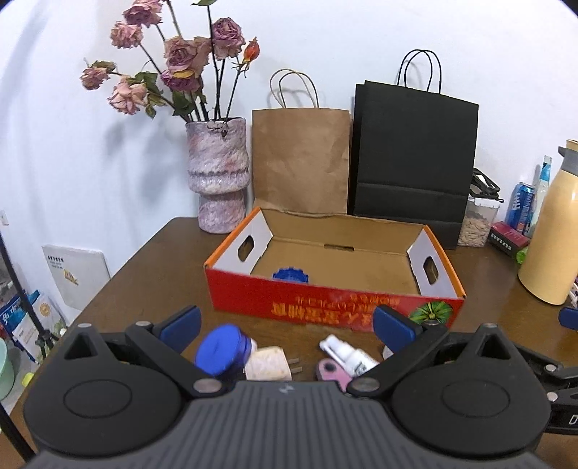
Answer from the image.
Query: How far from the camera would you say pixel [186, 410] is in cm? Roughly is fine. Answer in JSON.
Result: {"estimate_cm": 5}
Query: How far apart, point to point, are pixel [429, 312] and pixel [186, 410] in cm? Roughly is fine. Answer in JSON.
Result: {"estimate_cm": 30}
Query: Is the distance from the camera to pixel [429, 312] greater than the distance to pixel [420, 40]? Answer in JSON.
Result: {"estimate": false}
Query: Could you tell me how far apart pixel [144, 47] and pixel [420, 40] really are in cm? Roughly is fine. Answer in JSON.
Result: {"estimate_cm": 65}
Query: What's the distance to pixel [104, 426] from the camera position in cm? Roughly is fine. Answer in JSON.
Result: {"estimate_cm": 4}
